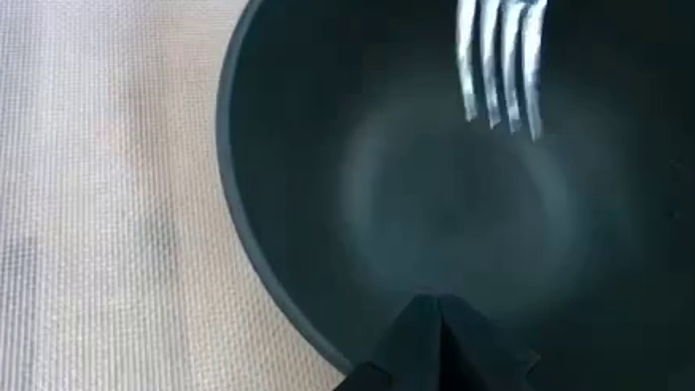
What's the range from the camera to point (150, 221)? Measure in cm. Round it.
The camera's distance to point (150, 221) comes out to 19 cm.

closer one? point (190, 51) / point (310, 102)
Comparing how far point (190, 51) and point (310, 102) are from the camera, the nearer is point (310, 102).

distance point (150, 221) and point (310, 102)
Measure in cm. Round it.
The straight-line distance between point (150, 221) and point (310, 102) is 7 cm.

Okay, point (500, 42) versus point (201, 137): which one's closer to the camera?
Of point (500, 42) and point (201, 137), the shallower in depth is point (500, 42).

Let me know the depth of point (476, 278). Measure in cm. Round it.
From the lens, point (476, 278) is about 17 cm away.

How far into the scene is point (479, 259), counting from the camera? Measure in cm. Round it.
The z-distance from the camera to point (479, 259) is 17 cm.

